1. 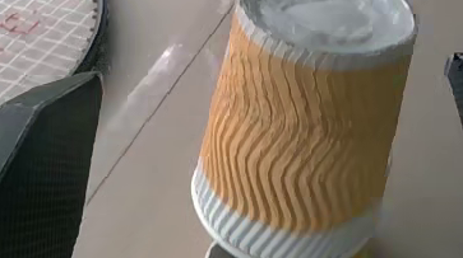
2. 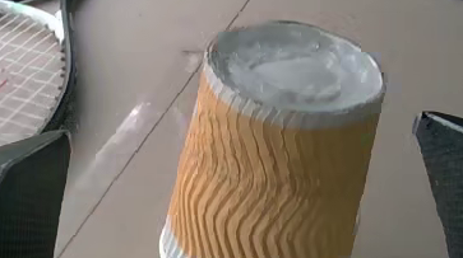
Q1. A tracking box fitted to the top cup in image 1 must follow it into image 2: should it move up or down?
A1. down

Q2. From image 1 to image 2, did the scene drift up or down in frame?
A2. down

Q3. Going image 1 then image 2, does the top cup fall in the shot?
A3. yes

